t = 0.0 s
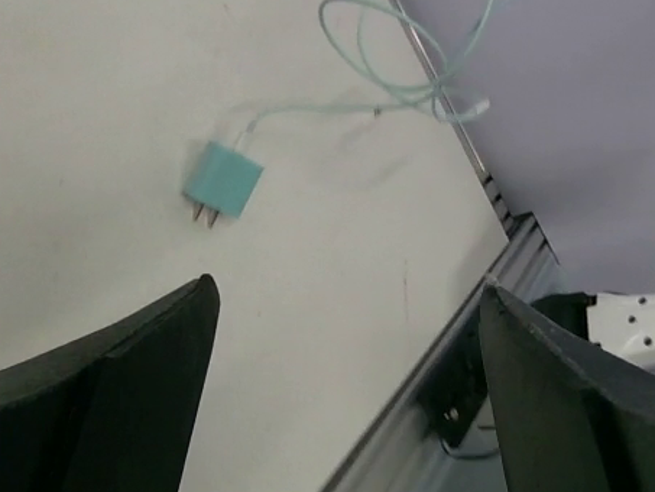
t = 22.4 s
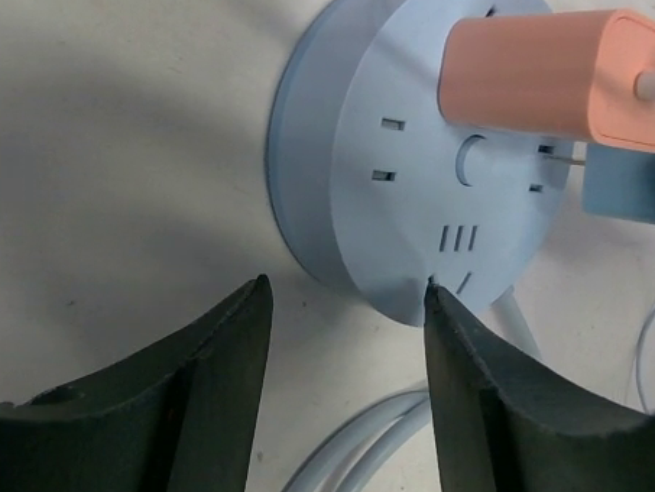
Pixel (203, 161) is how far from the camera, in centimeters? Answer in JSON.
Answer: {"value_cm": 14.2}
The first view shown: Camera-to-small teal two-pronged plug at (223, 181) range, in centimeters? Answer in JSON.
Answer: {"value_cm": 42.7}
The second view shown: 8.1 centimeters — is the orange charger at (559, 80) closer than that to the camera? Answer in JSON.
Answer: {"value": false}
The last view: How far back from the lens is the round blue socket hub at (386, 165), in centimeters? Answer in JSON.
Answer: {"value_cm": 14.1}
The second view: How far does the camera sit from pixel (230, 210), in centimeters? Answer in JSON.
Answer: {"value_cm": 15.1}
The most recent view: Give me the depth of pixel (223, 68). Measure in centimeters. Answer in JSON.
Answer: {"value_cm": 13.8}
